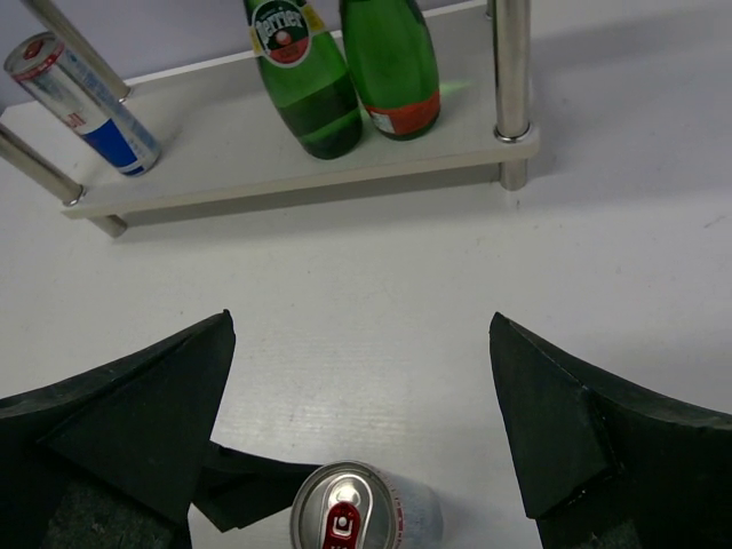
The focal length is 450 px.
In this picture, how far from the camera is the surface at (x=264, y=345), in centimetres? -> 40.9
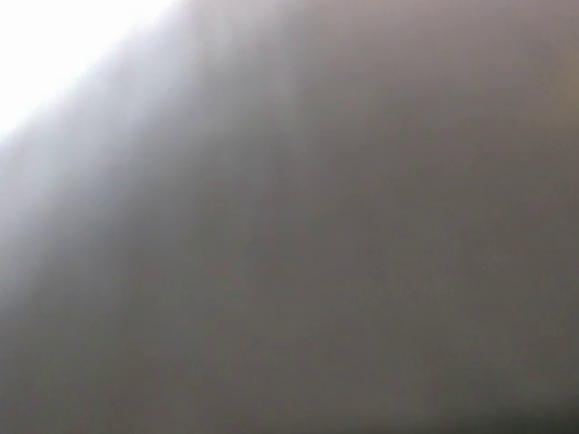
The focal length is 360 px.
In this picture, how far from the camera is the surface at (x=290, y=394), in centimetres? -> 1.9
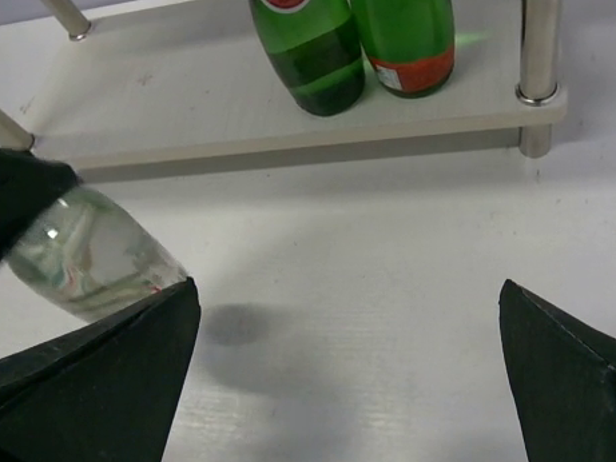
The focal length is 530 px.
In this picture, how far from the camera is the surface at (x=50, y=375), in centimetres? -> 8.8
